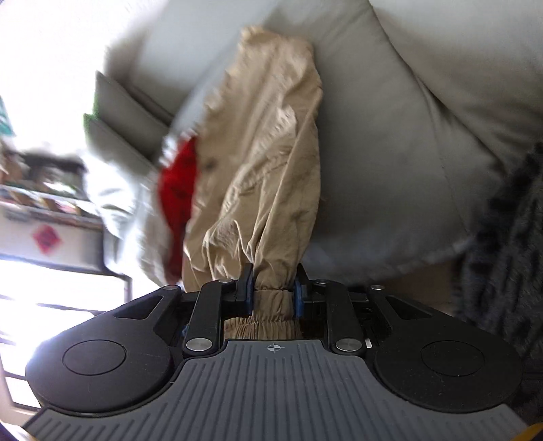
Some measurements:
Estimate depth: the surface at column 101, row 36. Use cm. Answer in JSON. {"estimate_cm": 58.2}
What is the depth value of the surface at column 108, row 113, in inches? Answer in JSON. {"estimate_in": 32.0}
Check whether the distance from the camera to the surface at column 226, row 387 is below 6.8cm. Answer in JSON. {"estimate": true}
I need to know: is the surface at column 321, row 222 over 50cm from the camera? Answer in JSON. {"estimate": false}
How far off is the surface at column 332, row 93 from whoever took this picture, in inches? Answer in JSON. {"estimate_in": 10.6}
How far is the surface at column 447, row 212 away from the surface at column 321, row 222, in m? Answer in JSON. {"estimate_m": 0.129}
